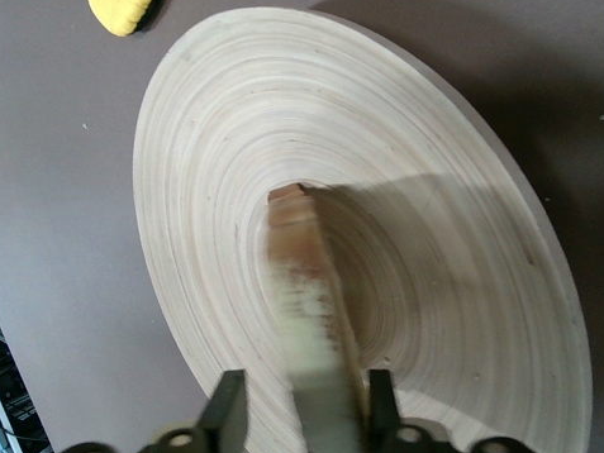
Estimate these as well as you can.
> is there a plate here
(Y/N)
Y
> Give the 3D distance separating the spot at (341, 51) and the spot at (386, 275). Roughly is fine.
0.11 m
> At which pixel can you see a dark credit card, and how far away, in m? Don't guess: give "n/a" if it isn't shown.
n/a
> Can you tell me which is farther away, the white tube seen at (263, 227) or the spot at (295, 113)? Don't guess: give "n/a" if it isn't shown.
n/a
> Say whether the spot at (50, 260) is located less than 1 m from the camera that shot this. (Y/N)
Y
